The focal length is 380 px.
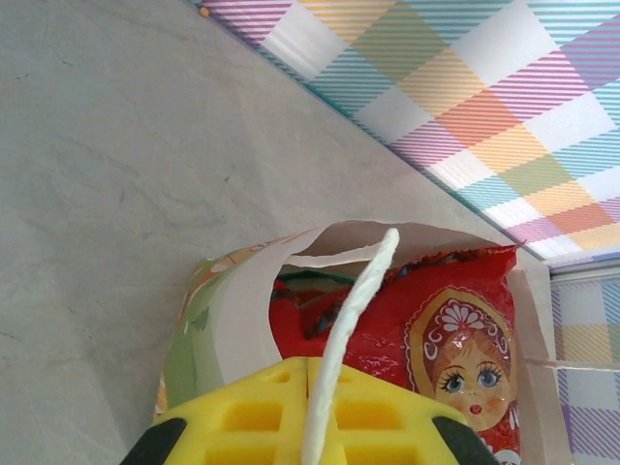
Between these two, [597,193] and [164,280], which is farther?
[597,193]

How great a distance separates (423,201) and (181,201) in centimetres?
41.6

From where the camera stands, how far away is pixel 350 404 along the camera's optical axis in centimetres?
7.0

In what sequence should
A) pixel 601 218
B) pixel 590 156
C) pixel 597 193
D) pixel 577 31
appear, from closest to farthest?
pixel 577 31, pixel 590 156, pixel 597 193, pixel 601 218

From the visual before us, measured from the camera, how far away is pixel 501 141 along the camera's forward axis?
1.934 ft

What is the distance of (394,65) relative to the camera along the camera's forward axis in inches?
19.95

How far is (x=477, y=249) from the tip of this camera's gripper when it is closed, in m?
0.162

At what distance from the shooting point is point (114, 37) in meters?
0.388

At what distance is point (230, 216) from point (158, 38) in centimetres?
21.4

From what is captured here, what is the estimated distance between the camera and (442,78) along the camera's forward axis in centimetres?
51.1

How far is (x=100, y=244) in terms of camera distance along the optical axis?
1.096 ft

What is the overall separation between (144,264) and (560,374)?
0.922 meters

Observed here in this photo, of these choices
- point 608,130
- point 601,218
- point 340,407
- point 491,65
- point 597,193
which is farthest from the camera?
point 601,218

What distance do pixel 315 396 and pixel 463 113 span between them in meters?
0.577

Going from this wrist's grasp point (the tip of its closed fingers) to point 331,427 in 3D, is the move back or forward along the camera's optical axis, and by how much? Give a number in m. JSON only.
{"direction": "back", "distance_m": 0.032}

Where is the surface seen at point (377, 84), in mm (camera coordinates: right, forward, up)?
(103, 539, 212)

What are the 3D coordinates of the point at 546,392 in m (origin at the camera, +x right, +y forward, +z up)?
(0.152, 0.236, -0.100)

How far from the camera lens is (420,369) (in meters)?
0.177

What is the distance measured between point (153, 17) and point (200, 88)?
90mm

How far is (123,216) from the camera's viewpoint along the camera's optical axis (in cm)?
35.2

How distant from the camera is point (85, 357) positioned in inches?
12.07

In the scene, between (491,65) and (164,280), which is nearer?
(164,280)

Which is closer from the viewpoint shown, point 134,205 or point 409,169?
point 134,205

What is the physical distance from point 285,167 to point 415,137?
25.3 cm

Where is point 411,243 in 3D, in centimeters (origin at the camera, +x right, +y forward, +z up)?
(6.0, 21.4, -0.6)

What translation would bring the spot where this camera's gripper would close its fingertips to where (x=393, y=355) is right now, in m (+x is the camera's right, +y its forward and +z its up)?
(0.041, 0.086, -0.022)

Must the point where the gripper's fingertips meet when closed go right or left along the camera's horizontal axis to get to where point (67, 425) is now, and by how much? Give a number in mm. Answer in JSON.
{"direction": "left", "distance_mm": 183}
